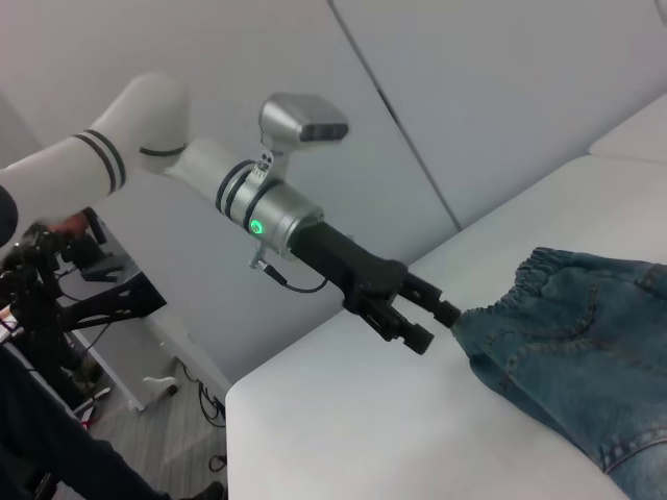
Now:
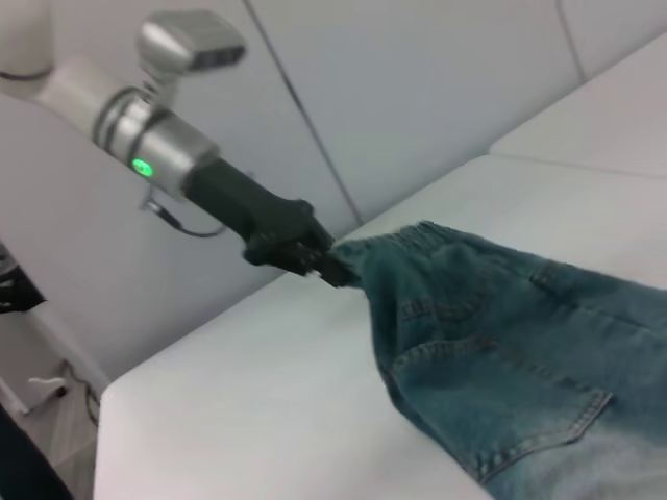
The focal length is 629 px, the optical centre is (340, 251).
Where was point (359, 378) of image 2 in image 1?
[469, 383]
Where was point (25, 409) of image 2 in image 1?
[140, 407]
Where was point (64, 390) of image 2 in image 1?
[175, 388]
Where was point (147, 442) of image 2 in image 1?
[271, 440]
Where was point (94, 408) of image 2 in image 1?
[207, 406]
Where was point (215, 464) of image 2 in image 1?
[336, 462]
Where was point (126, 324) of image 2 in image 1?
[243, 330]
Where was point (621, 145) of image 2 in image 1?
out of view
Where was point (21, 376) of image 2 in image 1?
[135, 375]
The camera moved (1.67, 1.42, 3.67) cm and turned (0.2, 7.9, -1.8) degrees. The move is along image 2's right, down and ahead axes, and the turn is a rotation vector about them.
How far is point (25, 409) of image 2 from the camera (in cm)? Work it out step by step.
Match in image 1: (140, 407)
Lens distortion: small
With the camera's turn undone = (140, 407) rotated by (-0.2, -7.9, 1.8) degrees = (34, 410)
Disparity in x = 34 - 25 = 9 px, too small to triangulate
Depth by eye ≈ 292.4 cm
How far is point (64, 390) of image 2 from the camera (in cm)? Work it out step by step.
Match in image 1: (175, 388)
Lens distortion: small
With the camera's turn undone = (175, 388) rotated by (-0.2, -7.9, 1.8) degrees = (73, 390)
Disparity in x = 73 - 64 = 9 px, too small to triangulate
Depth by eye ≈ 300.6 cm
